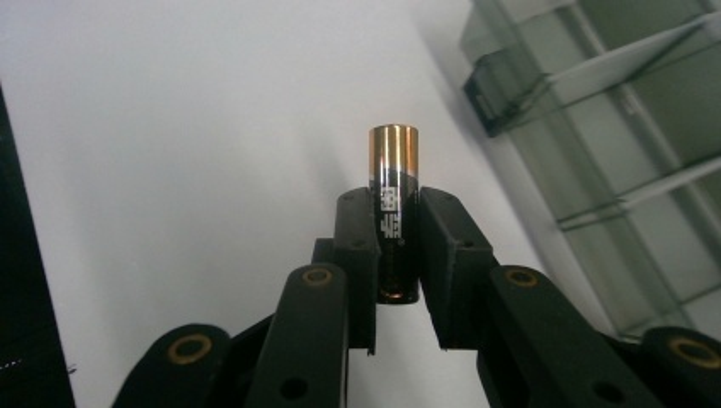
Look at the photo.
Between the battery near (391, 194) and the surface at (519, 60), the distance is 8.2 centimeters.
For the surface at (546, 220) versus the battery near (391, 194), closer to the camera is the battery near (391, 194).
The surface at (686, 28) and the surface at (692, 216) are 7.7 centimeters apart.
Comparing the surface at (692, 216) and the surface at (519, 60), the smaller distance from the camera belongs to the surface at (519, 60).
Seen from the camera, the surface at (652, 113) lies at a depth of 16.4 centimeters.
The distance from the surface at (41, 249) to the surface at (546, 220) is 21.5 centimeters.
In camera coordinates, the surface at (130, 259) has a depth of 15.5 centimeters.
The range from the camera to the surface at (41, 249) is 15.6 centimeters.
